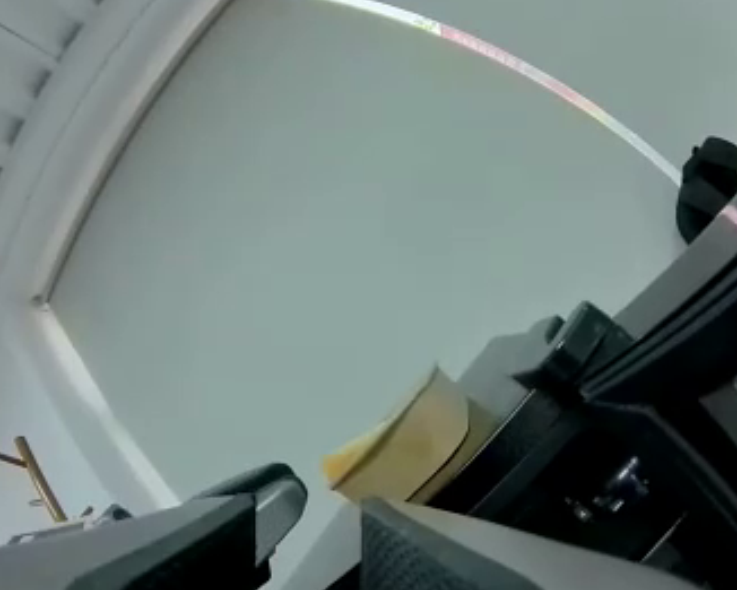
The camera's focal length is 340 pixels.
How far is pixel (211,439) to pixel (555,403)? Use centimeters. Roughly is fine. Reply in plain English. Answer: Straight line: 102 centimeters.
Has pixel (555,403) got more than 31 centimeters of space between it and the camera? (Y/N) Answer: N
Tell me the distance from the camera to pixel (211,439). Use centimeters. Roughly is fine. Reply in plain English. Answer: 91 centimeters from the camera.
I want to know how far pixel (220,157) is from the camera. Use centimeters. Roughly is fine. Reply in plain English. Answer: Approximately 103 centimeters.
Say which is nearer to the lens: pixel (111,299) or pixel (285,310). Reply in plain English. Answer: It looks like pixel (285,310) is nearer.
Pixel (111,299) from pixel (220,157), distance? Use centimeters. Roughly is fine. Reply in plain English. Answer: Around 67 centimeters, point to point.
What is the distance between pixel (139,405) and pixel (285,310), measured point to point? Use centimeters. Roughly is fine. Reply in plain English. Answer: Just about 66 centimeters.
